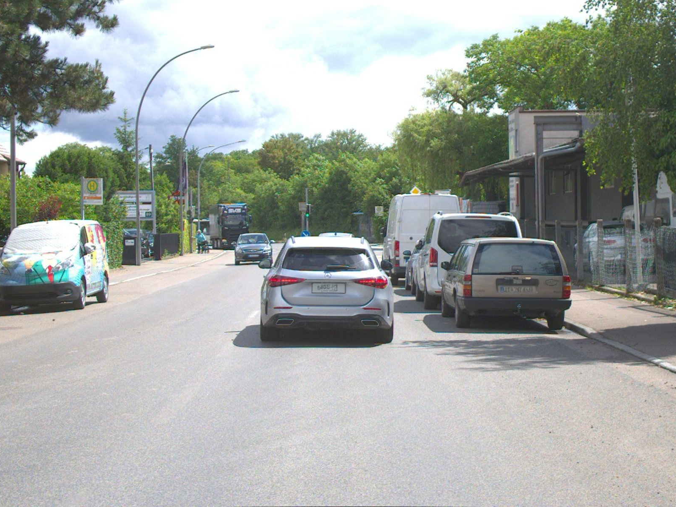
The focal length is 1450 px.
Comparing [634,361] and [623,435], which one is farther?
[634,361]

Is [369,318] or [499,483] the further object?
[369,318]

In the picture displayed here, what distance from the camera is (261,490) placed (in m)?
8.54

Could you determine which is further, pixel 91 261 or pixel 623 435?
pixel 91 261

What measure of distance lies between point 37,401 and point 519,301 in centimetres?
1039

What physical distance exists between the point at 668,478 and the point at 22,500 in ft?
13.0

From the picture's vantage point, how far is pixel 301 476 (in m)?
9.00

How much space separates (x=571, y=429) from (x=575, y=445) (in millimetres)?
760

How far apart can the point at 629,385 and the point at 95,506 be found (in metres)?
7.97

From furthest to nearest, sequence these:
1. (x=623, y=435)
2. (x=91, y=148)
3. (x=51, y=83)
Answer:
(x=91, y=148) > (x=51, y=83) > (x=623, y=435)

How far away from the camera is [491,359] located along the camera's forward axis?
692 inches

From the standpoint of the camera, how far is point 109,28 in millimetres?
27164

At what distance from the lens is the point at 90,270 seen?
95.9ft

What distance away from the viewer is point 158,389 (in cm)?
1400

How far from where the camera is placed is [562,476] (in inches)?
358

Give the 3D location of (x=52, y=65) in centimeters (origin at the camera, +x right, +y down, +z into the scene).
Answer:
(-560, -367, 2842)

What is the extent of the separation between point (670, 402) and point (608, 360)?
4.45 metres

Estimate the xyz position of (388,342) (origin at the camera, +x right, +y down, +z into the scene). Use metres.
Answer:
(0.68, 1.17, 19.24)

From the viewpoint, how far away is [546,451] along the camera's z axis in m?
10.2

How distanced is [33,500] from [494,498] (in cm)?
262

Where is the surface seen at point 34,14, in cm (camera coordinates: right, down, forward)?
(-511, -401, 2439)

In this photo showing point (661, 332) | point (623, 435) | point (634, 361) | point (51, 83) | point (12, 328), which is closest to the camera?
point (623, 435)

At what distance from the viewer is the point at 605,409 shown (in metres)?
12.7
